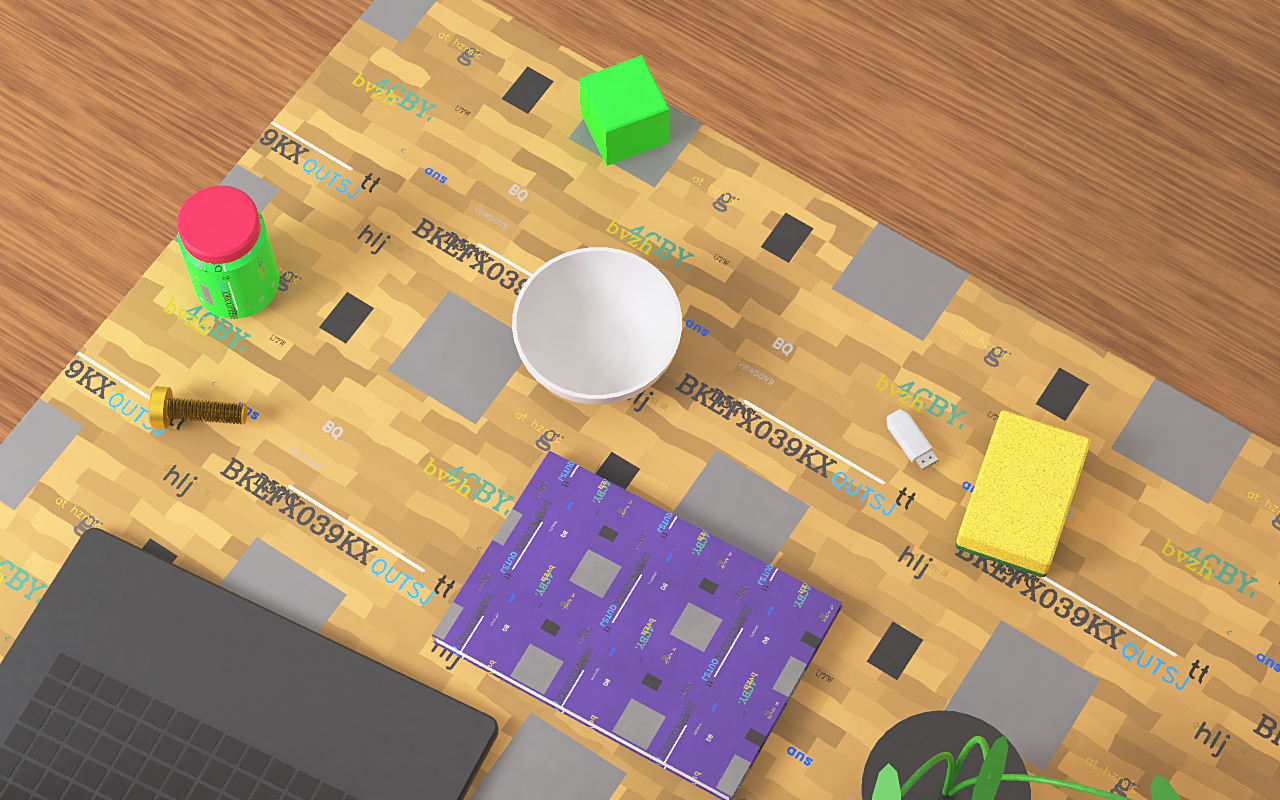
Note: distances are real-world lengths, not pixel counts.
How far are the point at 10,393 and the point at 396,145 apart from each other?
96.2cm

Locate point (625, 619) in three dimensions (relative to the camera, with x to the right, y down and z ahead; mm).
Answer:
(-10, 153, 1763)

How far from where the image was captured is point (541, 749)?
1.739 meters

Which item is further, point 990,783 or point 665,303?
point 665,303

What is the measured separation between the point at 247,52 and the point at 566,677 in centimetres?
138.7

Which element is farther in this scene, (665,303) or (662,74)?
(662,74)

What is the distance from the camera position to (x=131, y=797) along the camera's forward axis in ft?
5.617

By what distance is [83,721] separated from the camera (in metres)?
1.736

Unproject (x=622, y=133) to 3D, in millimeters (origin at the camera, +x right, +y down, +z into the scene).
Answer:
(-13, -200, 1901)

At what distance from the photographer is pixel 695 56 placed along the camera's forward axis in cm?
292.8

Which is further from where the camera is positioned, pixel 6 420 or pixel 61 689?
pixel 6 420

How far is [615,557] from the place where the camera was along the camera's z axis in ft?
5.849

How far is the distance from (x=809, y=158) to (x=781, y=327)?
40.18 inches

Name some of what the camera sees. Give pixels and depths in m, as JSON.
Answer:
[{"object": "bowl", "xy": [597, 325], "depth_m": 1.873}, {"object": "jar", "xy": [227, 252], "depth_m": 1.792}]

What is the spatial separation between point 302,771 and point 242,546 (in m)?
0.178

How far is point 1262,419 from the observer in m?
2.729

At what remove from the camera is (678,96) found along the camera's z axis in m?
2.905

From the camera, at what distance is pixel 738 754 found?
172.1cm
